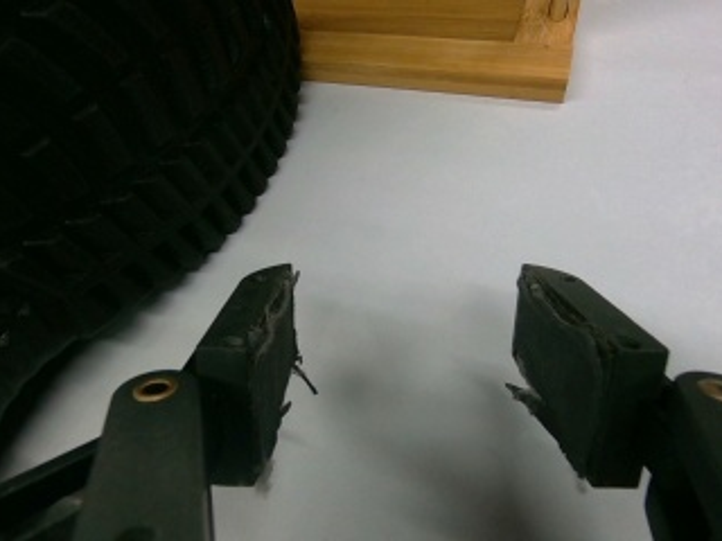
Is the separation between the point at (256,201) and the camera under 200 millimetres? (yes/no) Yes.
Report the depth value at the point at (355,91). Around 189 millimetres.
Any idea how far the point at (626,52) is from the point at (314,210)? Around 131 millimetres.
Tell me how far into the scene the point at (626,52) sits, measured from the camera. Around 180 millimetres.
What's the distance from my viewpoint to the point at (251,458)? Around 71 millimetres.
